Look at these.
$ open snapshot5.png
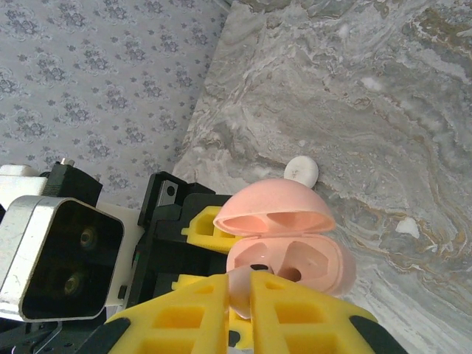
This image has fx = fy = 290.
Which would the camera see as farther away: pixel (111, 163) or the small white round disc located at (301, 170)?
pixel (111, 163)
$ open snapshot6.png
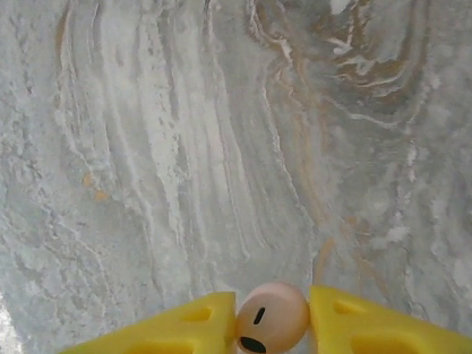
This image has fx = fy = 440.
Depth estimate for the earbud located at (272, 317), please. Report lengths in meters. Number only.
0.090
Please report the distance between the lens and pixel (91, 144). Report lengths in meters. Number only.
0.167
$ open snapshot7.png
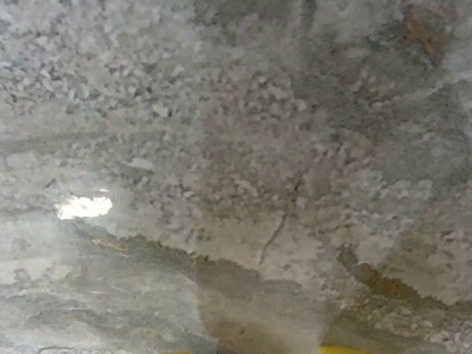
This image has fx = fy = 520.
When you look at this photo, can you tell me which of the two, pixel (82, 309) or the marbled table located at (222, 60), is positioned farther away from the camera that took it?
pixel (82, 309)
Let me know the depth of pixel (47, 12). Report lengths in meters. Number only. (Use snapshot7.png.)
0.065
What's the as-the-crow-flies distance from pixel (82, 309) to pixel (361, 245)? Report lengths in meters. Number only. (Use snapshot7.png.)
0.051
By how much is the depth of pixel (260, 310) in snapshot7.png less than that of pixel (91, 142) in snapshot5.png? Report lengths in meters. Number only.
0.538
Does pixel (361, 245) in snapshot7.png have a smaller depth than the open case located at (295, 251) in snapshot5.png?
Yes.
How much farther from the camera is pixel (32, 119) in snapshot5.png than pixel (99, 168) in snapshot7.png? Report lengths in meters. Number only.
0.478
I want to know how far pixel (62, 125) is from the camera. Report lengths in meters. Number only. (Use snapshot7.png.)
0.073
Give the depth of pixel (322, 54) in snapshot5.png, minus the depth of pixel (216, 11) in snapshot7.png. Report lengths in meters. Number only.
0.366
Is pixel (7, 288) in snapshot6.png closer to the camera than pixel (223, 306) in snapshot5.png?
No.
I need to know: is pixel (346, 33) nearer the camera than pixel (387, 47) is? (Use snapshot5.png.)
No.
